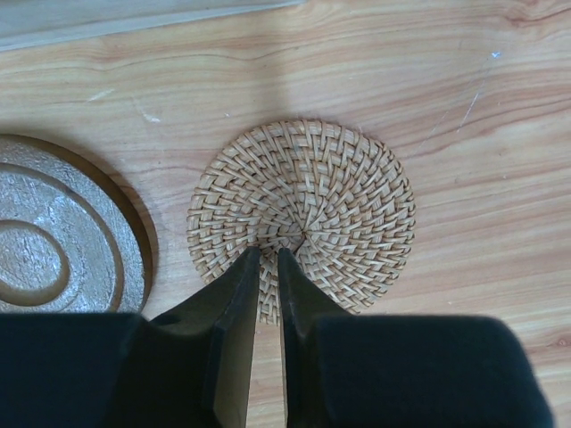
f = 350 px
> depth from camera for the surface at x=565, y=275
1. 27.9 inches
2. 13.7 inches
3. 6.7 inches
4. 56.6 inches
3.
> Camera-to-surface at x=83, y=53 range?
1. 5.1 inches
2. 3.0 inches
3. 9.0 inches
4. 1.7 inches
1.
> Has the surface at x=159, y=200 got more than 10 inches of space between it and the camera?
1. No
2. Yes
1.
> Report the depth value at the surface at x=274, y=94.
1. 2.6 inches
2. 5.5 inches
2.
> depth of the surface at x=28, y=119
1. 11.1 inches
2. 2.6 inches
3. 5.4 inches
3.
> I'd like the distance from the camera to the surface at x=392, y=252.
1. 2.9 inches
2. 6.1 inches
2.
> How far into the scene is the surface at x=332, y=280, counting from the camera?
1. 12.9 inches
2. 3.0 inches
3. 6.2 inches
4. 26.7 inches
3.
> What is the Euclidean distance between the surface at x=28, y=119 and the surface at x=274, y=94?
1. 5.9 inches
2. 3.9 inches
2.
